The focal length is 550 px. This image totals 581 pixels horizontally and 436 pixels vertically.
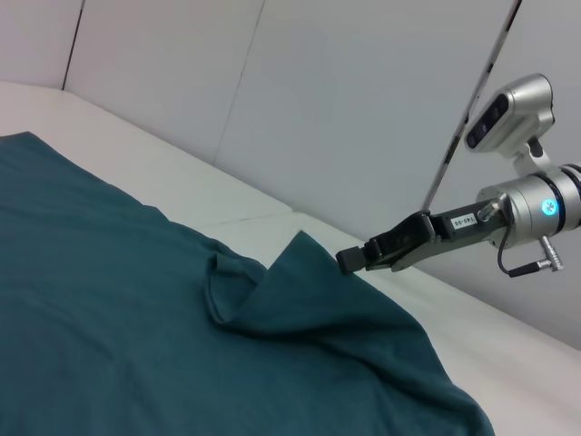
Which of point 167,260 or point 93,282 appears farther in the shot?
point 167,260

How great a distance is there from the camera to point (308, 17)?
2.939 ft

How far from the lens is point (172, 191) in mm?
771

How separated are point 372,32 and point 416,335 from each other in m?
0.55

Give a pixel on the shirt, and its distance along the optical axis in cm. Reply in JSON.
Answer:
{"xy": [110, 299], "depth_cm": 43.6}

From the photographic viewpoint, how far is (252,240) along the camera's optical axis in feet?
2.29

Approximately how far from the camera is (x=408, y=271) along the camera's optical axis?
814mm

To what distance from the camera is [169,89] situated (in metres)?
1.02

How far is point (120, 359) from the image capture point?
14.59 inches

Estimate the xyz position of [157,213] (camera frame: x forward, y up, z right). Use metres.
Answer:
(0.639, 0.011, -0.147)

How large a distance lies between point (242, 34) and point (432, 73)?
1.089 ft

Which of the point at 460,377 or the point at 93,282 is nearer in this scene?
the point at 93,282

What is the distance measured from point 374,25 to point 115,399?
700 mm

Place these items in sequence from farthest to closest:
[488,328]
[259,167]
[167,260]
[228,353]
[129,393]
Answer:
[259,167]
[488,328]
[167,260]
[228,353]
[129,393]

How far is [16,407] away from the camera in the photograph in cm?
30.1

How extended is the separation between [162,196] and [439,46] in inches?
17.90

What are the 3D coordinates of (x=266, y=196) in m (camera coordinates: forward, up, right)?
(0.927, 0.043, -0.031)

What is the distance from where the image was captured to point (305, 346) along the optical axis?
0.47 m
